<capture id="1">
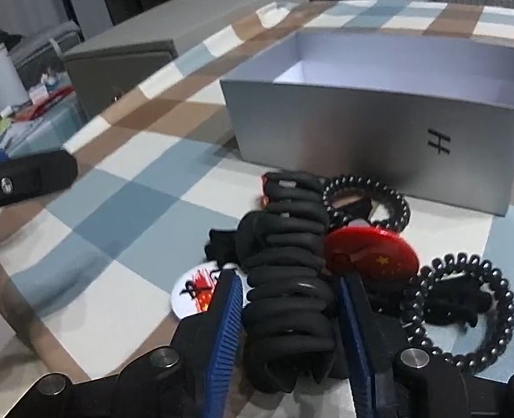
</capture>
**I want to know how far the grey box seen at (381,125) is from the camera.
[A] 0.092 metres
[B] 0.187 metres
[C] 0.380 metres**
[B]

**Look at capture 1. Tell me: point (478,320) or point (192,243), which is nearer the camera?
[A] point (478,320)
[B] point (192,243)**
[A]

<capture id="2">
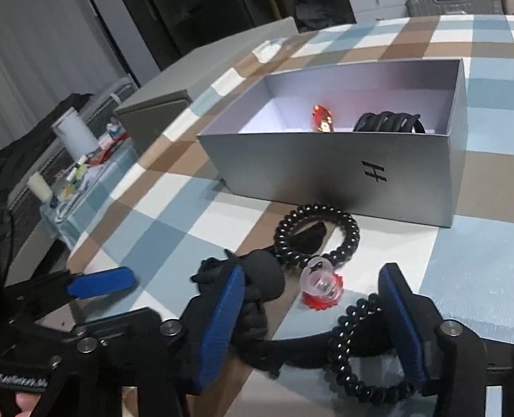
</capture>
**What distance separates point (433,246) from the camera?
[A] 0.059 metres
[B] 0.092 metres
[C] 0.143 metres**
[C]

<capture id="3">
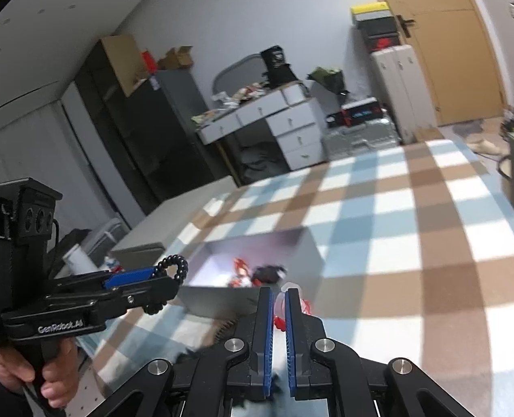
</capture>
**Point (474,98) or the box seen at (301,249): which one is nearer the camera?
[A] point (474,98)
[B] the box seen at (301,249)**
[B]

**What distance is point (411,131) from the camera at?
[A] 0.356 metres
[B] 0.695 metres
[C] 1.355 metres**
[C]

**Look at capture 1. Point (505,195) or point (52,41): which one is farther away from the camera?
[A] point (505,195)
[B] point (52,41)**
[B]

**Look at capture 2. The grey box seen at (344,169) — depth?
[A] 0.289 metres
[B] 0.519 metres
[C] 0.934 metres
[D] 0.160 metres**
[D]

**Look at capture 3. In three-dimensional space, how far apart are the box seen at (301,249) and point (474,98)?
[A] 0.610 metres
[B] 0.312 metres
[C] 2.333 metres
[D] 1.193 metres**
[C]

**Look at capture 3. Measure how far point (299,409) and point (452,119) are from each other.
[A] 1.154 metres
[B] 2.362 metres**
[B]

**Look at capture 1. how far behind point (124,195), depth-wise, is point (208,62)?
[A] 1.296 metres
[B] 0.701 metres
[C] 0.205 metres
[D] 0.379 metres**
[C]

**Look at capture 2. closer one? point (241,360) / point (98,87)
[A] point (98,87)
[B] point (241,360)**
[B]

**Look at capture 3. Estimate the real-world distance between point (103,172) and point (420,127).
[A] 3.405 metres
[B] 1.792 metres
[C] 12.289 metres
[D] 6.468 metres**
[A]

